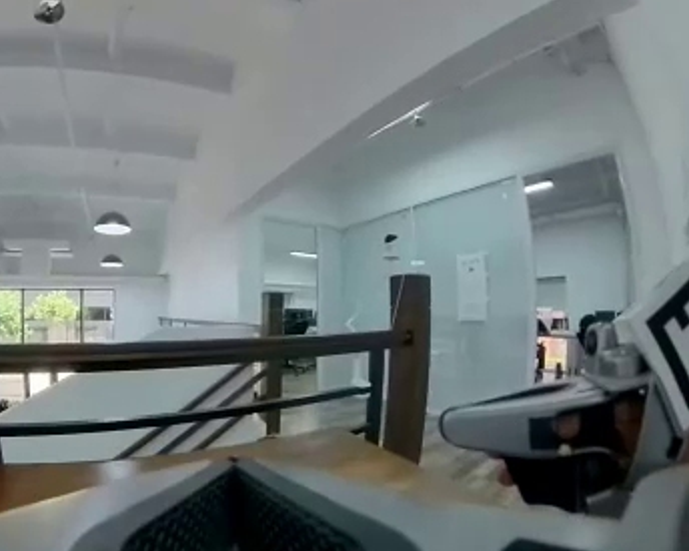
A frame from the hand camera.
<question>Camera distance of the dark railing located at [95, 357]? I need it in feet.</question>
<answer>1.9ft</answer>
<question>The surface at [431, 143]: how much farther than the surface at [409, 417]? I need it in feet.</question>
<answer>7.1ft</answer>
<question>Estimate depth: the surface at [361, 79]. I need it in feet.</question>
<answer>5.6ft</answer>
<question>In this picture, how far from the camera is the surface at [105, 247]? I need it in feet.</question>
<answer>15.5ft</answer>
